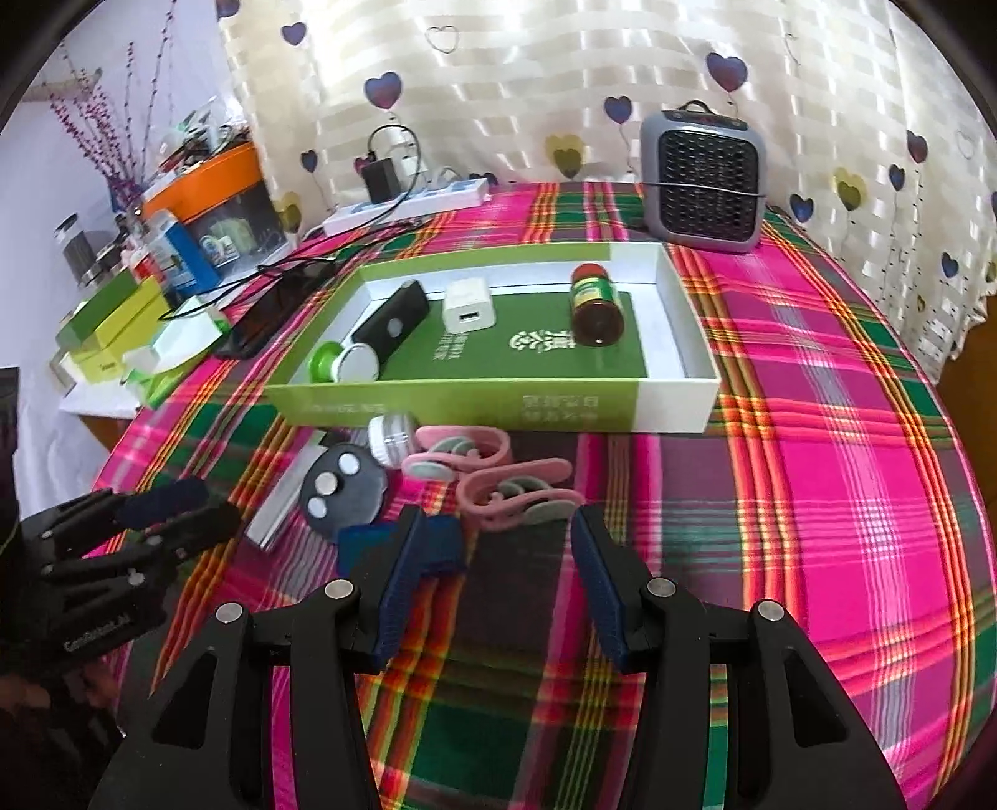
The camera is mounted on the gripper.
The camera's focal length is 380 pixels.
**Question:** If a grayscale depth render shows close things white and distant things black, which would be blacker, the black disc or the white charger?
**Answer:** the white charger

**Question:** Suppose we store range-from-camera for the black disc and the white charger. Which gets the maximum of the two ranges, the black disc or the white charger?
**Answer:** the white charger

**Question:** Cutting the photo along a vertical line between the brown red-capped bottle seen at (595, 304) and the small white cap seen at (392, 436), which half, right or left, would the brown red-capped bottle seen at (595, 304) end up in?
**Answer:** right

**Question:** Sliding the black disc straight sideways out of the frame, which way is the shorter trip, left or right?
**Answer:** left

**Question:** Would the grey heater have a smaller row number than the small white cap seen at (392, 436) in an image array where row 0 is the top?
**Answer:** yes

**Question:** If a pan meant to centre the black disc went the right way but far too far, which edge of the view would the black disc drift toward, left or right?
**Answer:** right

